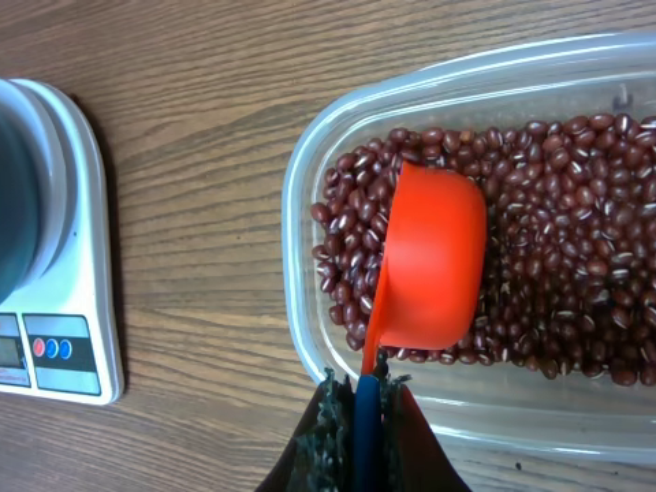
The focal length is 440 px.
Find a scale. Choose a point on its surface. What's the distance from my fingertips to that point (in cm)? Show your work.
Where the fingertips would meet: at (376, 407), depth ≈ 9.5 cm
Scale: at (43, 349), depth ≈ 30.2 cm
Ahead = object depth - fingertip depth = 30.2 - 9.5 = 20.7 cm
Right of the fingertips ≈ -23.0 cm
Down from the fingertips ≈ 3.7 cm
Distance = √(ahead² + right² + down²) = √(20.7² + (-23.0)² + 3.7²) = 31.2 cm
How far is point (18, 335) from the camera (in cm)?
31.0
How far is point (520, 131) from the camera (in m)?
0.164
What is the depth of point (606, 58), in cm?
12.0
